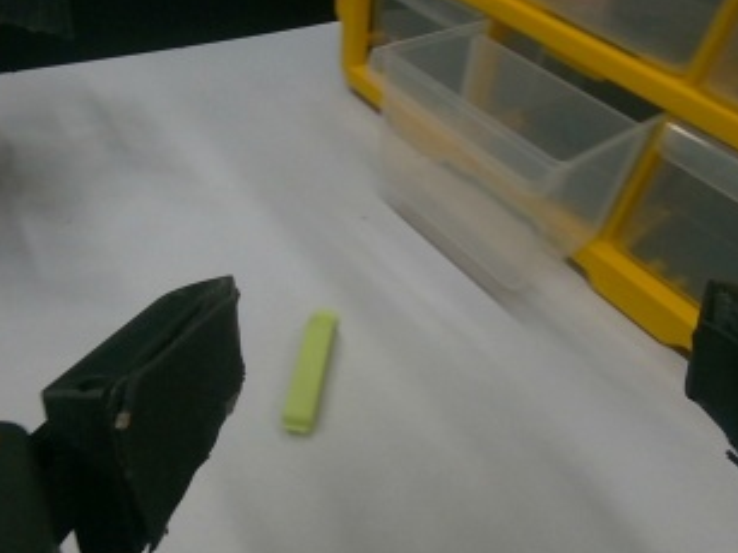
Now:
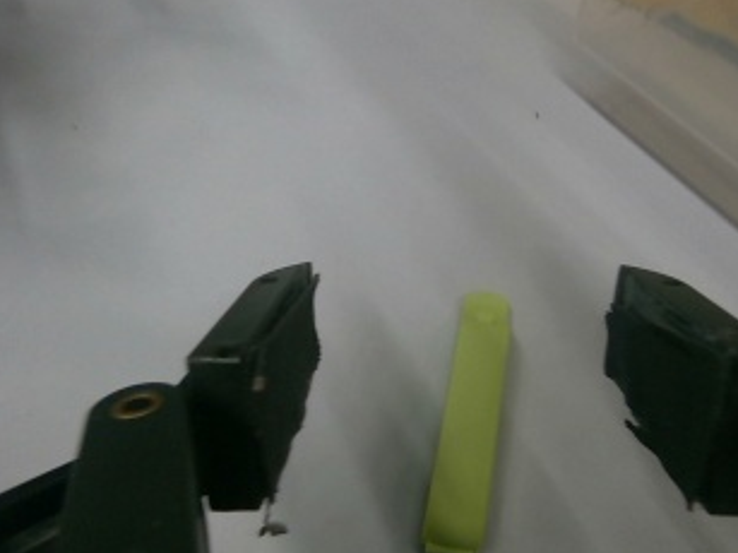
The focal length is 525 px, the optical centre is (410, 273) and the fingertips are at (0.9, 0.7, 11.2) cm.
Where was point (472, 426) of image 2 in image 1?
[308, 370]
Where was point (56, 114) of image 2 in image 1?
[55, 213]
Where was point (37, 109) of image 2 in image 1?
[41, 210]
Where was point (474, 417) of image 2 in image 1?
[310, 366]
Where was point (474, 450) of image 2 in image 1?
[308, 380]
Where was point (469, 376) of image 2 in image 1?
[310, 347]
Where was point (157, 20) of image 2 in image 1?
[122, 156]
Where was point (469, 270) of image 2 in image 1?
[317, 300]
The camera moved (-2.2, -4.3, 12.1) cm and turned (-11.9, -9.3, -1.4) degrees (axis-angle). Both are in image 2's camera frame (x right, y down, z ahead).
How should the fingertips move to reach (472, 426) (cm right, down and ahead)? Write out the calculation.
Match in image 1: (308, 370)
Lens distortion: small
With the camera's turn undone = (308, 370) rotated by (11.9, 9.3, 1.4) degrees = (395, 258)
Parallax in y = 258 - 426 = -168 px
Pixels from centre = 258 - 273 = -15 px
Depth = (focal length · move down - pixels from centre · move ahead) / parallax = (525 · (-4.3) - (-15) · 12.1) / (-168) = (-2257.5 - (-181.5)) / (-168) = -2076 / (-168) = 12.4 cm
Right of the camera = (x - centre x) · depth / focal length = (472 - 410) · 12.4 / 525 = 1.5 cm
Down from the camera = (y - centre y) · depth / focal length = (426 - 273) · 12.4 / 525 = 3.6 cm
Offset = (right, down, depth) - fingertips = (1.5, 3.6, 12.4) - (0.9, 0.7, 11.2) = (0.6, 2.9, 1.2) cm
Would closing now pinch that exact spot? no
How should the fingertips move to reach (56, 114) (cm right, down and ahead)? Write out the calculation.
Match in image 1: (55, 213)
Lens distortion: small
With the camera's turn undone = (55, 213) rotated by (11.9, 9.3, 1.4) degrees = (158, 101)
Parallax in x = 158 - 56 = 102 px
Pixels from centre = 158 - 410 = -252 px
Depth = (focal length · move right - pixels from centre · move ahead) / parallax = (525 · (-2.2) - (-252) · 12.1) / 102 = (-1155 - (-3049.2)) / 102 = 1894.2 / 102 = 18.6 cm
Right of the camera ≈ -12.7 cm
Down from the camera ≈ -5.7 cm
Offset = (right, down, depth) - fingertips = (-12.7, -5.7, 18.6) - (0.9, 0.7, 11.2) = (-13.6, -6.4, 7.4) cm
Would closing now pinch that exact spot? no
